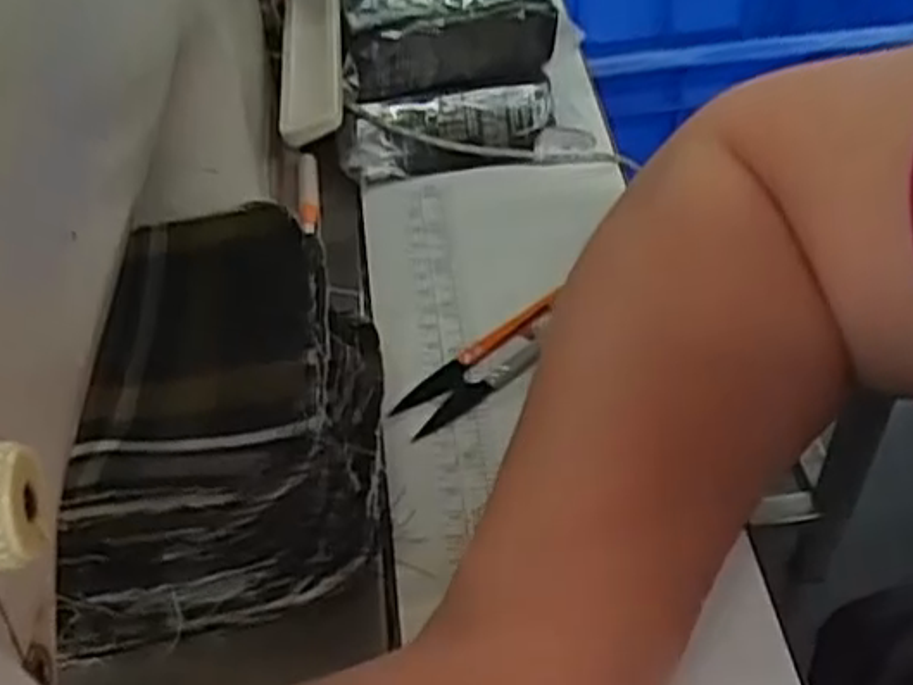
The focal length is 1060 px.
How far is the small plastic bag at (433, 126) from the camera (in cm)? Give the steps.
Endpoints: (339, 145), (552, 121)
True size ~ 9.5 cm
Apparent size = sqrt((552 - 339)**2 + (145 - 121)**2) = 214 px
Depth = focal length * true size / apparent size = 1060 * 9.5 / 214 = 47.1 cm
